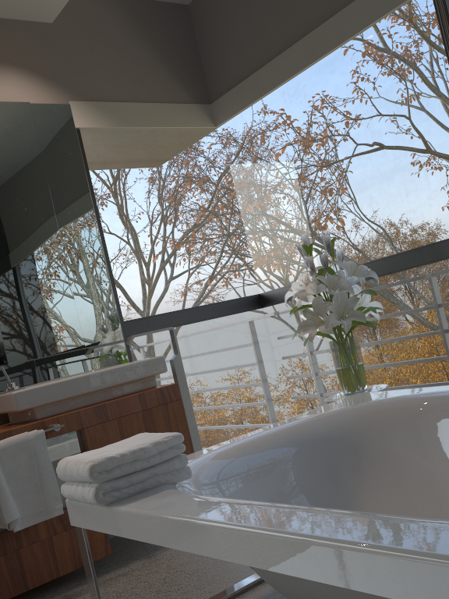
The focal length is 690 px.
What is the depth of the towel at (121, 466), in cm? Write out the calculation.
Edge pixels: (61, 488), (184, 450)
Real size ~ 39.6 cm
Size in pixels = sqrt((184 - 61)**2 + (488 - 450)**2) = 129 px
Distance from the camera = focal length * real size / size in pixels = 690 * 39.6 / 129 = 211.8 cm
